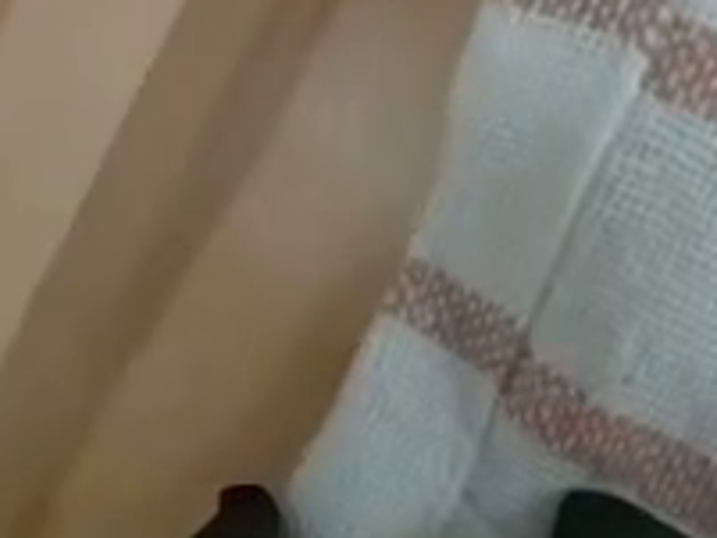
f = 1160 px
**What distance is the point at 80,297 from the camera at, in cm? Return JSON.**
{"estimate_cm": 11}

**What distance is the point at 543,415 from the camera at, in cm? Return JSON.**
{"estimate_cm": 10}

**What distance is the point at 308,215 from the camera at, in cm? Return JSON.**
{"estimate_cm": 11}

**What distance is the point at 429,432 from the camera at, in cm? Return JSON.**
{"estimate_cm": 10}

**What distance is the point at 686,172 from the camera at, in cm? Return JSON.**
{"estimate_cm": 10}

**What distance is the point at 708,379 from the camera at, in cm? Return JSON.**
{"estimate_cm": 10}

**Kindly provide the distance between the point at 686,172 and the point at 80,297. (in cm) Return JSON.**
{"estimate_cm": 6}

